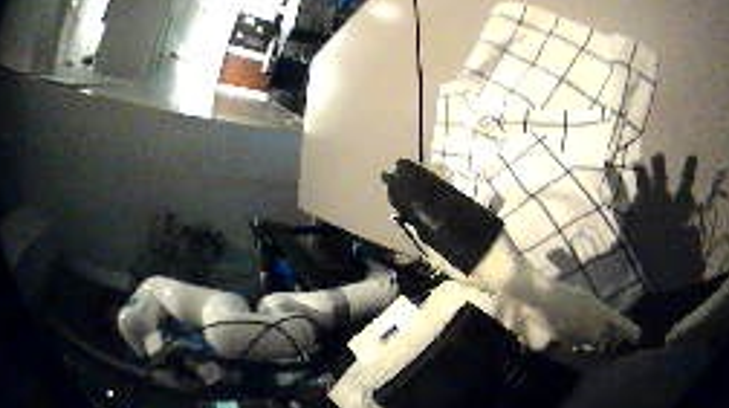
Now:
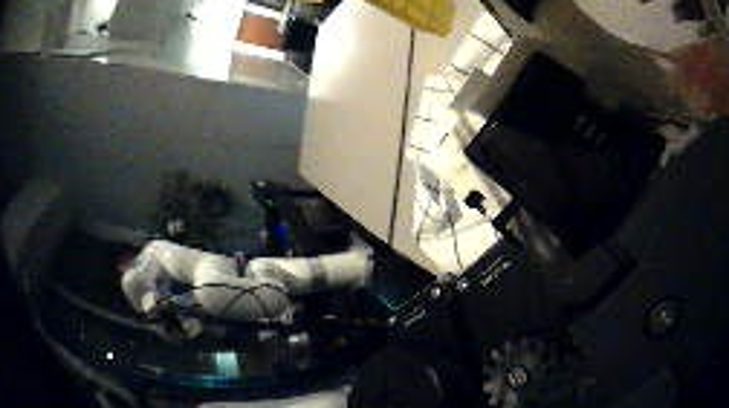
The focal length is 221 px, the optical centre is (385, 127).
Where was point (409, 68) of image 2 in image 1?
[420, 78]
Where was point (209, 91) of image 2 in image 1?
[195, 128]
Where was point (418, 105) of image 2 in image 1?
[435, 115]
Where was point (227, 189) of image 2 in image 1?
[217, 232]
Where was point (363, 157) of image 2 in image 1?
[376, 176]
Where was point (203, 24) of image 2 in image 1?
[187, 64]
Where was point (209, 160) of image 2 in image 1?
[198, 201]
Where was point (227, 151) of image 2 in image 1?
[215, 192]
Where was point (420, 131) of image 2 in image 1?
[441, 136]
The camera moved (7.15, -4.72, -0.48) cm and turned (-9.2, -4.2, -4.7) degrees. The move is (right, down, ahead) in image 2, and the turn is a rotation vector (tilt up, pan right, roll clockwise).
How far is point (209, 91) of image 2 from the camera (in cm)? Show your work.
Same point in image 1: (195, 128)
Lens distortion: too large to triangulate
Depth by eye ≈ 162.1 cm
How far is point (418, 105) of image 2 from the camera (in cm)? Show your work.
Same point in image 1: (435, 115)
Lens distortion: small
Corrected for the turn = (435, 115) rotated by (9.2, 4.2, 4.7) degrees = (456, 83)
Parallax in x = 456 − 418 = 38 px
Pixels from centre = 456 − 385 = 71 px
Depth = (focal length × move right − pixels from centre × move ahead) / parallax = (221 × 7.15 − 71 × (-0.48)) / 38 = (1580.15 − (-34.08)) / 38 = 1614.23 / 38 = 42.5 cm
